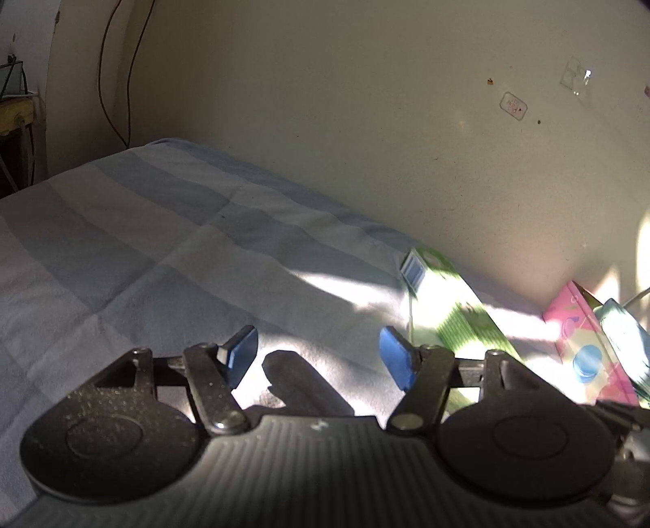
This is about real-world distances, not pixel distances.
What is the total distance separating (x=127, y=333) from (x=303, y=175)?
11.74 inches

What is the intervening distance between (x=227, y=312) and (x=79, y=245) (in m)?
0.127

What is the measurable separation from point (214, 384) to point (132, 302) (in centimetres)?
12.1

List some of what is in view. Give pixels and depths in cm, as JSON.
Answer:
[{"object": "cream wall", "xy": [366, 122], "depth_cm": 32.8}]

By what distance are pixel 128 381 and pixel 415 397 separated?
0.270 ft

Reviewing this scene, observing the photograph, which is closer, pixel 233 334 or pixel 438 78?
pixel 233 334

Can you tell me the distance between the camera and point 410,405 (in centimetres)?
6.6

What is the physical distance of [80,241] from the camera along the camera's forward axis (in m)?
0.177

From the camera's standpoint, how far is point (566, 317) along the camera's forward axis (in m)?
0.298

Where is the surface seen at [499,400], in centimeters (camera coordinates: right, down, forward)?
(4.6, 3.5, 6.1)

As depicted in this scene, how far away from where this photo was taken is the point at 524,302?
0.359 m

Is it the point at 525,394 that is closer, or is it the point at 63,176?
the point at 525,394

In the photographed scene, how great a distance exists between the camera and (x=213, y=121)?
0.369 meters

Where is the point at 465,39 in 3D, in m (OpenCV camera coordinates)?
(0.165, -0.248, 0.240)

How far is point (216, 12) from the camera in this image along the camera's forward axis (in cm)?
28.1

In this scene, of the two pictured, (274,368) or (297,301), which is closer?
(274,368)

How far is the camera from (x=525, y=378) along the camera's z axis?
0.072 m

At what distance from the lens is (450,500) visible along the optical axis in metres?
0.037
